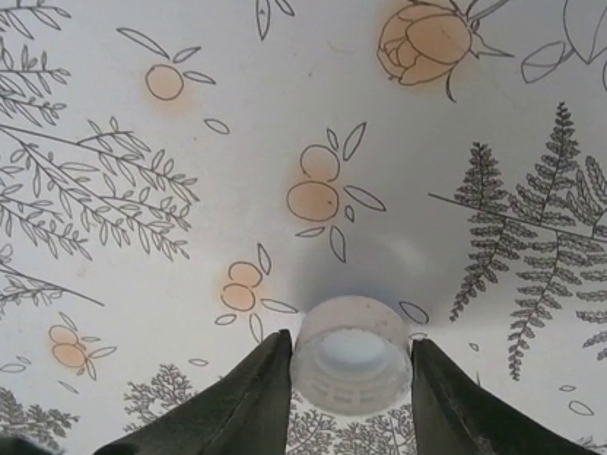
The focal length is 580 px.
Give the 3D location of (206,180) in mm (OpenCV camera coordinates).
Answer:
(-23, -11, 145)

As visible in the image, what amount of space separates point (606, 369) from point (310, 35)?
118 mm

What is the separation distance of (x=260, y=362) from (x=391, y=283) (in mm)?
46

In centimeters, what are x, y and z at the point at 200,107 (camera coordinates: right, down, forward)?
(-2.3, -2.7, 13.6)

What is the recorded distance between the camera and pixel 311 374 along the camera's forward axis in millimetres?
146

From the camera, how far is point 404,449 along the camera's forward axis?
6.97 inches

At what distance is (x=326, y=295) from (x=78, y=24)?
0.086 m

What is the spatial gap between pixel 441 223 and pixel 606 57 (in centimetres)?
5.0

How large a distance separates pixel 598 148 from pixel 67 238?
0.444 feet

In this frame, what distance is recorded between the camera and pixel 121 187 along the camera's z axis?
0.492 feet

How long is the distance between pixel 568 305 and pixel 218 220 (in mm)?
93

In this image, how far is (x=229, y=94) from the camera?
13.4 centimetres

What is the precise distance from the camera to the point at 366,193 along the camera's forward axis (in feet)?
0.455

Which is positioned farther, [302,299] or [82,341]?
[82,341]

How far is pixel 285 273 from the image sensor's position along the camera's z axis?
154 mm

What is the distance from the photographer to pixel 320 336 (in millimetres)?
142

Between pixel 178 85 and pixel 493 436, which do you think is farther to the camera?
pixel 178 85

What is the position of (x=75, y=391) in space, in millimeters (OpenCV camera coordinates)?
(-73, 53, 188)

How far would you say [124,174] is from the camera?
148mm

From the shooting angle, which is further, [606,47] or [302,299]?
[302,299]

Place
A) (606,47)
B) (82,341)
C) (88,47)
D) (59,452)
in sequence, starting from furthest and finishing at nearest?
1. (59,452)
2. (82,341)
3. (88,47)
4. (606,47)

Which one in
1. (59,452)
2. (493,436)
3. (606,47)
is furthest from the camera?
(59,452)

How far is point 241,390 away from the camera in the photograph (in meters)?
0.103
